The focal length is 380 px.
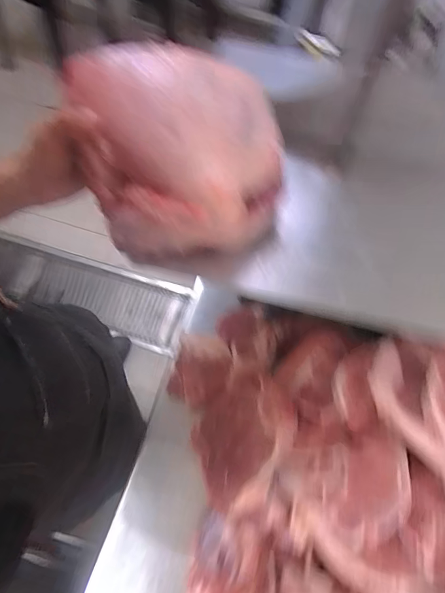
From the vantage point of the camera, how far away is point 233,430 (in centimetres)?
58.0

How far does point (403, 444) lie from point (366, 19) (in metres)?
0.98

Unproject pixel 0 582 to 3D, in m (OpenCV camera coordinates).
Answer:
(-0.220, 0.284, 0.373)

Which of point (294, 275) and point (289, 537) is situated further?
point (289, 537)

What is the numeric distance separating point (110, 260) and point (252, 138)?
5.121 ft

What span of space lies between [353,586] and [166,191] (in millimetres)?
529

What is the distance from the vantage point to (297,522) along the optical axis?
54.1cm

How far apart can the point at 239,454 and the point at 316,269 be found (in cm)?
32.1

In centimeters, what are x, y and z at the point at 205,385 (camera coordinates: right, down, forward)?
(-2.8, 15.2, 64.3)

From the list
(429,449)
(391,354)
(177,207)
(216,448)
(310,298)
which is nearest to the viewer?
(177,207)

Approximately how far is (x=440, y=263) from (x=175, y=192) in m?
0.35

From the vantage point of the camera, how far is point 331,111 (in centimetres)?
46.1

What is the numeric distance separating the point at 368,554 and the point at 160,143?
1.685ft

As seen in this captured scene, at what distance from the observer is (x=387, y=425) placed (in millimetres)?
497

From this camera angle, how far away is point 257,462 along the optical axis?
547 mm

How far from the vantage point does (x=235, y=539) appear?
1.809 ft

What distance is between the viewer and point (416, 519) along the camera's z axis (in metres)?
0.45

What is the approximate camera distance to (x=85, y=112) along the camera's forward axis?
33.8cm

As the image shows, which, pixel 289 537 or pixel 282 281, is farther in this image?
pixel 289 537

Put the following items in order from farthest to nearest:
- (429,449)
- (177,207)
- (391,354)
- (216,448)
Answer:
(216,448) → (391,354) → (429,449) → (177,207)

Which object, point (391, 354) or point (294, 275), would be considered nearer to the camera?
point (294, 275)

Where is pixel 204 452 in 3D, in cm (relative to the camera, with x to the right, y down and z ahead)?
(-3.0, 25.8, 62.3)

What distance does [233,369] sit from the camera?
2.118 ft
